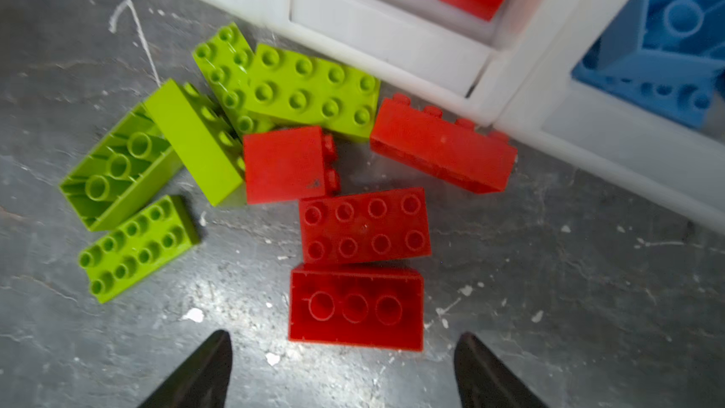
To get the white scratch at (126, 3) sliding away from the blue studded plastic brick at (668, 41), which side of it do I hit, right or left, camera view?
right
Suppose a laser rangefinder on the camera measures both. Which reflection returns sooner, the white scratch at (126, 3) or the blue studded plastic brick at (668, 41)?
the blue studded plastic brick
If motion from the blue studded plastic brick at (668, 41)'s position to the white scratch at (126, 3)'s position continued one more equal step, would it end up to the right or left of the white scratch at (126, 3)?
left
